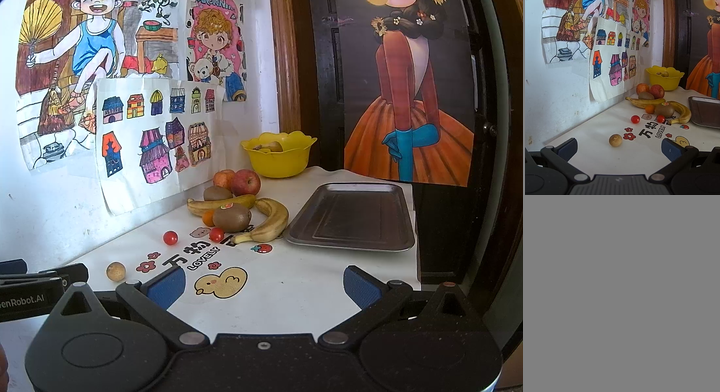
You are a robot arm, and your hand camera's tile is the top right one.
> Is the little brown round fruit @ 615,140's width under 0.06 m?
yes
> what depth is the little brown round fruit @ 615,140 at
278 mm
